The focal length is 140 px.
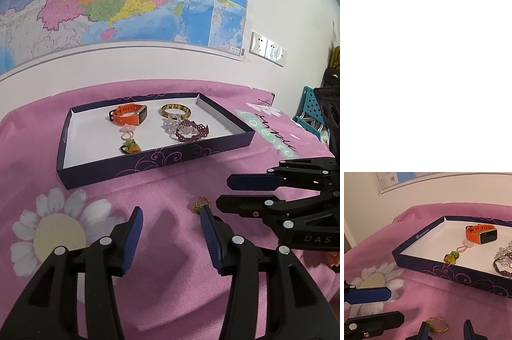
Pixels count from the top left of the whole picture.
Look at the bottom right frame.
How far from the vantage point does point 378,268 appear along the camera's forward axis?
11.20 inches

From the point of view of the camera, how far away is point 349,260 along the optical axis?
0.377 m

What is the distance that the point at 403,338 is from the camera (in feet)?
0.453

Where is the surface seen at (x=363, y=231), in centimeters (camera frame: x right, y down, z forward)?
(-50.4, -21.4, 102.0)

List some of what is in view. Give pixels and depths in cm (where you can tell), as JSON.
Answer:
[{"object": "small gold ring", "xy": [438, 325]}, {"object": "dark blue box", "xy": [490, 288], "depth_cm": 15.6}, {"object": "orange watch", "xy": [479, 233], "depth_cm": 24.8}]

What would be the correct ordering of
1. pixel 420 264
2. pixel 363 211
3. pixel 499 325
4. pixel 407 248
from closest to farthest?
pixel 499 325, pixel 420 264, pixel 407 248, pixel 363 211

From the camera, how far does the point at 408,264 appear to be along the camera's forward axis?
0.239 metres

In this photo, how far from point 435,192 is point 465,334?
0.470 metres

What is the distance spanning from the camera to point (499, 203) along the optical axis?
34.6 centimetres

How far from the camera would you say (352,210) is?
95.8 cm

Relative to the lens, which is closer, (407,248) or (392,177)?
(407,248)

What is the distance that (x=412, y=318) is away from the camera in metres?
0.158

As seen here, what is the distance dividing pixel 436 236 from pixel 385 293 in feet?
0.663

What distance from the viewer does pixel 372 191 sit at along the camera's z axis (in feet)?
2.219

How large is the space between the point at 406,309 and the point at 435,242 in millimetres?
173

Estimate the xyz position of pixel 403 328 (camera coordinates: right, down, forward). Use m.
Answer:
(-0.031, 0.084, 0.150)

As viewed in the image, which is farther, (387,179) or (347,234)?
(347,234)

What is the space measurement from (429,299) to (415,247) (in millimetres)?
140
